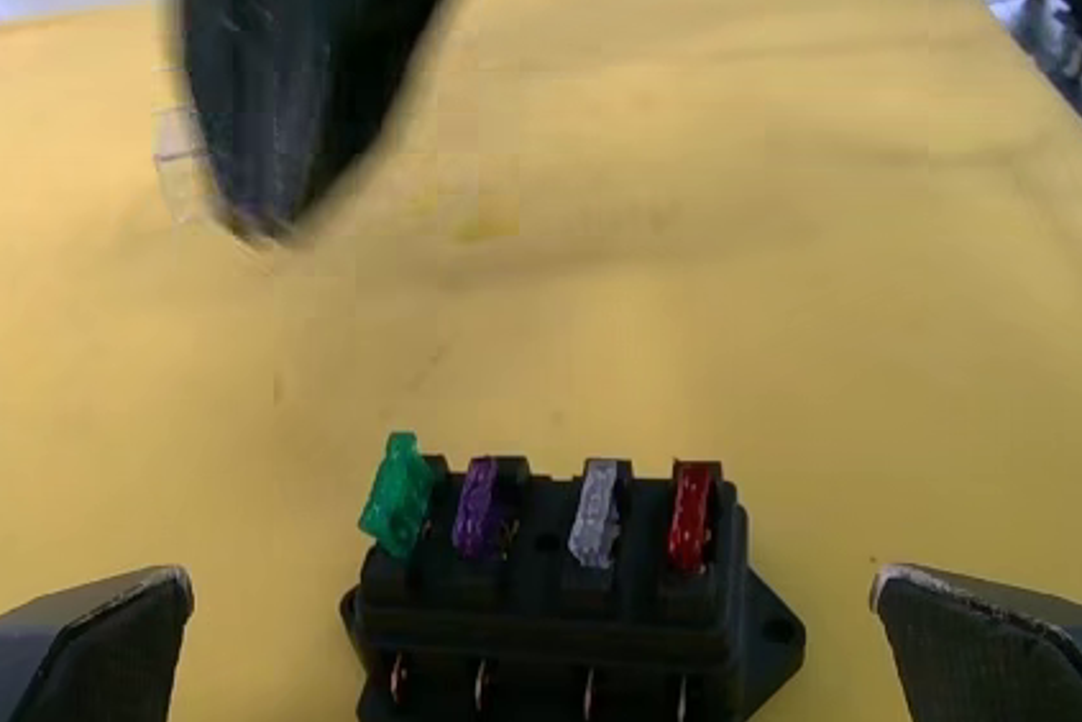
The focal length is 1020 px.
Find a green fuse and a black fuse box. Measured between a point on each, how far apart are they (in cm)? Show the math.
Green fuse: at (395, 510), depth ≈ 16.0 cm
Black fuse box: at (520, 651), depth ≈ 15.5 cm
Difference across the image ≈ 2.9 cm
Depth difference = 16.0 - 15.5 = 0.5 cm
Distance = √(difference across the image² + depth difference²) = √(2.9² + 0.5²) = 2.9 cm
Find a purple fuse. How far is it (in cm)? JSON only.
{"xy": [479, 521], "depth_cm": 15.7}
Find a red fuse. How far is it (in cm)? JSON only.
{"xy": [697, 482], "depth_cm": 15.4}
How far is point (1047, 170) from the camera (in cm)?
26.6
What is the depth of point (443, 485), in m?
0.173
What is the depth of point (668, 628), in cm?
14.8
